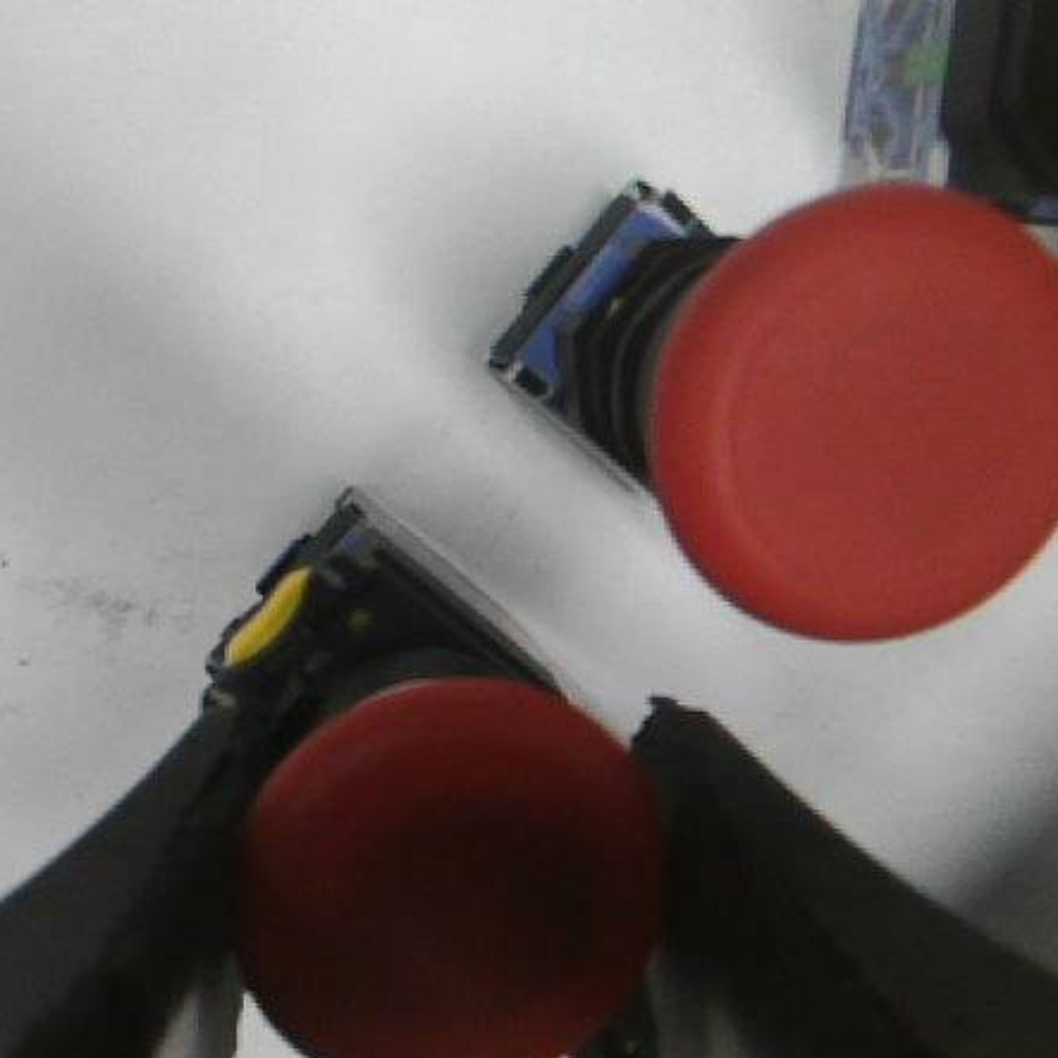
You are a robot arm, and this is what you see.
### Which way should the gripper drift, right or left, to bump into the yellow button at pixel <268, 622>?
Left.

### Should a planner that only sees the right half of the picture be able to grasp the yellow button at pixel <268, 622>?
No.

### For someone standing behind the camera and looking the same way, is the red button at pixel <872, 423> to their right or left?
Right.

